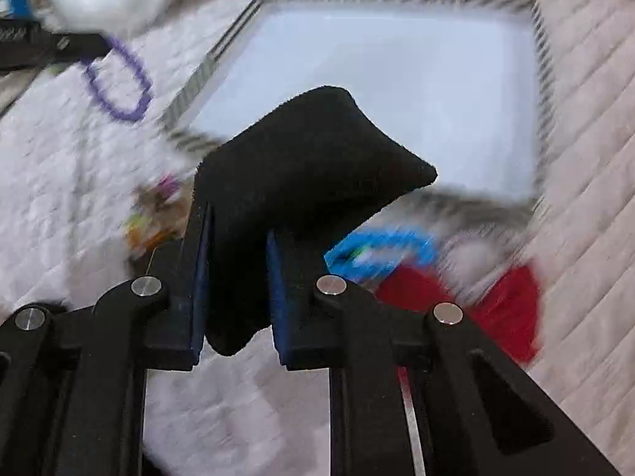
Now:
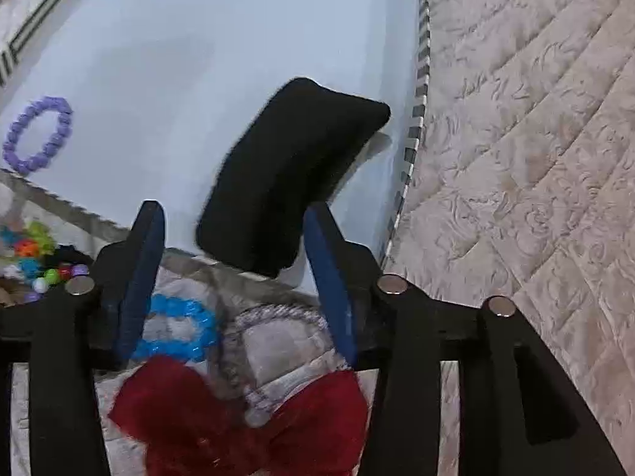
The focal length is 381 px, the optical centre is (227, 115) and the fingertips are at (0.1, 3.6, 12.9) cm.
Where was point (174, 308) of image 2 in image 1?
[401, 238]
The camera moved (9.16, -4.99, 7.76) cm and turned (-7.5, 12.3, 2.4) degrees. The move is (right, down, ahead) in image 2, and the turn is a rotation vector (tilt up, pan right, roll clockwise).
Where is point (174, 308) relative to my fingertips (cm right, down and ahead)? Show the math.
Match in image 1: (401, 238)
Lens distortion: too large to triangulate
Depth ≈ 17.0 cm
Right of the camera ≈ -2.6 cm
Down from the camera ≈ 9.5 cm
From the fingertips = (right, down, depth) - fingertips = (-2.6, 9.5, 17.0) - (0.1, 3.6, 12.9) = (-2.7, 5.9, 4.1) cm
Is that point where the fingertips would close? no
